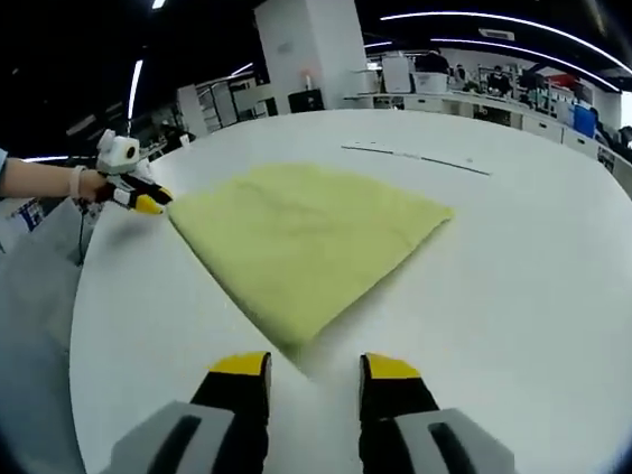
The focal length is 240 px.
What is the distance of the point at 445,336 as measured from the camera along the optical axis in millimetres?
116

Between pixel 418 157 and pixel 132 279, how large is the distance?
0.450 meters

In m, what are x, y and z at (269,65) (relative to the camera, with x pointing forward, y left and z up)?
(2.644, 0.636, 2.415)

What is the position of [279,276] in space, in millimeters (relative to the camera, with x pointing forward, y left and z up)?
(181, 28, -30)

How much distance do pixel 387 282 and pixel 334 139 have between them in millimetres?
459

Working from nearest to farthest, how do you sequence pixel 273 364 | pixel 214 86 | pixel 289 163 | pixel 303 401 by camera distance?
pixel 303 401
pixel 273 364
pixel 289 163
pixel 214 86

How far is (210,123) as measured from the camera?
5.086 metres

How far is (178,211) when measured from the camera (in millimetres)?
338

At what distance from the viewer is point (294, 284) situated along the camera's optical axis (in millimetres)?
171

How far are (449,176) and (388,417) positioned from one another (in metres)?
0.315

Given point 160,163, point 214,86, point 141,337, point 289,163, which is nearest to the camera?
point 141,337

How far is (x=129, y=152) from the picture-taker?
31.2 cm

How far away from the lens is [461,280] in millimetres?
146

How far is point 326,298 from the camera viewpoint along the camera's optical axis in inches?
6.07

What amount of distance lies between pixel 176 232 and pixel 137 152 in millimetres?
211

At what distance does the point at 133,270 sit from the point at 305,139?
502 millimetres

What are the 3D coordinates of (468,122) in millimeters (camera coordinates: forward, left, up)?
(600, -508, 382)

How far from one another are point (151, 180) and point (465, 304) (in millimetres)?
508

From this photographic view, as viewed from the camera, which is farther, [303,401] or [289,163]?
[289,163]

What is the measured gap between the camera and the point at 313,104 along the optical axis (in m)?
2.428

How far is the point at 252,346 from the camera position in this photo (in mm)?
135

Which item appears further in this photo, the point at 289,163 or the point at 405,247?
the point at 289,163
